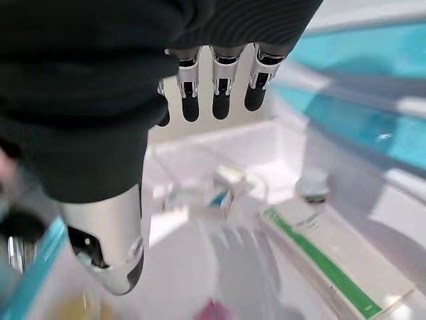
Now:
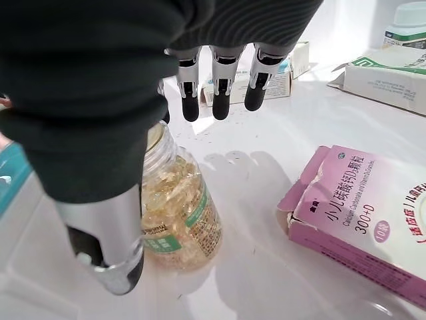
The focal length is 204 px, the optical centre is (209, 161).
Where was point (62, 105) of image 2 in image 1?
on the gripper
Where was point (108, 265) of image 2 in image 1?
on the gripper
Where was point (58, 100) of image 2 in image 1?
on the gripper
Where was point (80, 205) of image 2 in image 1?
on the gripper
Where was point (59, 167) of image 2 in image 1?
on the gripper
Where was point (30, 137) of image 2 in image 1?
on the gripper
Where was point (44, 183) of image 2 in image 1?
on the gripper
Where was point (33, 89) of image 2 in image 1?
on the gripper
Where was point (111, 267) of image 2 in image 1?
on the gripper
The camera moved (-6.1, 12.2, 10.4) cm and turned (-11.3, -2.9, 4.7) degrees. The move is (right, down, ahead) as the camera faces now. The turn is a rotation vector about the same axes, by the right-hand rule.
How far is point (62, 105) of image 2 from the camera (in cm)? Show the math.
Match in image 1: it moves with the camera, so can't triangulate
Estimated depth ≈ 4.4 cm
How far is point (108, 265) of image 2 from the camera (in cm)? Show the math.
Match in image 1: it moves with the camera, so can't triangulate
Estimated depth ≈ 7.2 cm
